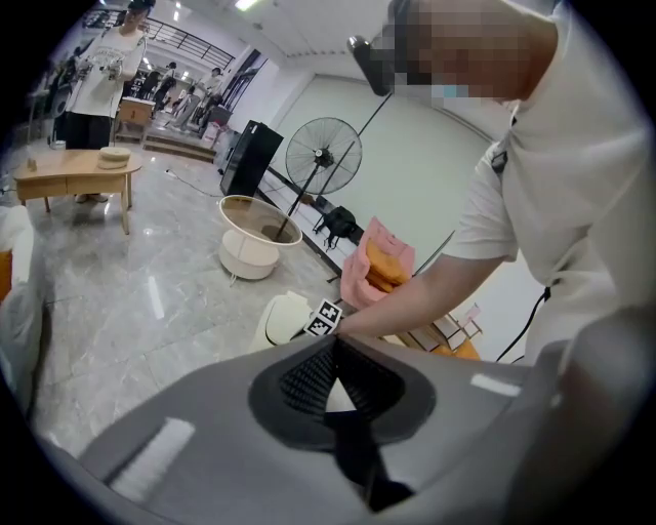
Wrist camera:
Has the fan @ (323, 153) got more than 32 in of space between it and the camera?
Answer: yes
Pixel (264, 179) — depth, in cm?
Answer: 250.7 cm
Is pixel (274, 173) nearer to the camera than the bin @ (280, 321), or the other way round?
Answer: the bin @ (280, 321)
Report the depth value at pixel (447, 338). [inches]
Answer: 52.5 in
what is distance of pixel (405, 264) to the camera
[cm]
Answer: 151.6 cm
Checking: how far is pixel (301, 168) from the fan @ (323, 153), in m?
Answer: 0.294 m
